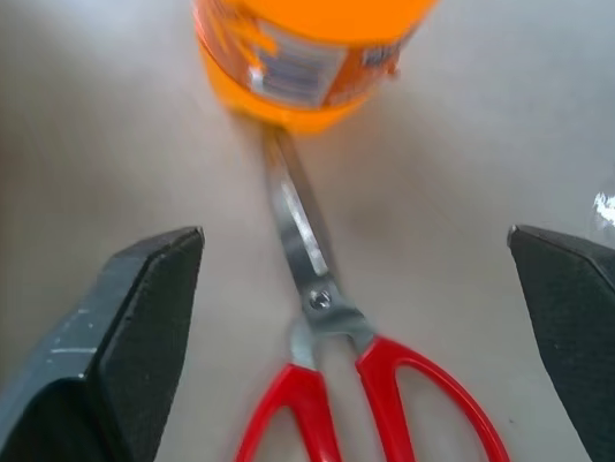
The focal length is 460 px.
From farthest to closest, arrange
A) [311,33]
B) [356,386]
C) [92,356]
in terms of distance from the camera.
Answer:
[356,386] → [311,33] → [92,356]

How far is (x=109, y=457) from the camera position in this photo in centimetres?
6.4

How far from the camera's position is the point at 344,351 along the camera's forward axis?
0.150 metres

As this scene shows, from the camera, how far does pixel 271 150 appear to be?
6.51 inches

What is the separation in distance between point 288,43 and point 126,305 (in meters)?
0.077

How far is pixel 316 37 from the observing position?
4.26 inches

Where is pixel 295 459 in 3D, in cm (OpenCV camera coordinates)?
(-0.4, 6.9, 13.8)

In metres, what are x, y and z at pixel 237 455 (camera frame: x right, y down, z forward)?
(-0.020, 0.066, 0.134)

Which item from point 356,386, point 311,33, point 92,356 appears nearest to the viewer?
point 92,356

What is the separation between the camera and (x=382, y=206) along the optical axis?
164mm

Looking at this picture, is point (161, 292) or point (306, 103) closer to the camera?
point (161, 292)

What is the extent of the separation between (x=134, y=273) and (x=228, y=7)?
75 mm

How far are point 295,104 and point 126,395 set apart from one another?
3.98 inches

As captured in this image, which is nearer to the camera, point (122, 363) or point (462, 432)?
point (122, 363)

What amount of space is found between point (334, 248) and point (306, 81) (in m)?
0.058

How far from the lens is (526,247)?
9.5 centimetres

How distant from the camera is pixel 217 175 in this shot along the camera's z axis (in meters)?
0.160

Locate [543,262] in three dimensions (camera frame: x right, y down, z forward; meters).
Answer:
(0.046, 0.006, 0.087)

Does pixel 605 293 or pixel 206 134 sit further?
pixel 206 134

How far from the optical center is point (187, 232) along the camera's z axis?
0.093 meters

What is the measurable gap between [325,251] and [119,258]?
0.292 feet

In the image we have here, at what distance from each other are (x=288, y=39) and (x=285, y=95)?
26 mm

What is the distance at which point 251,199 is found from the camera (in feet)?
0.526
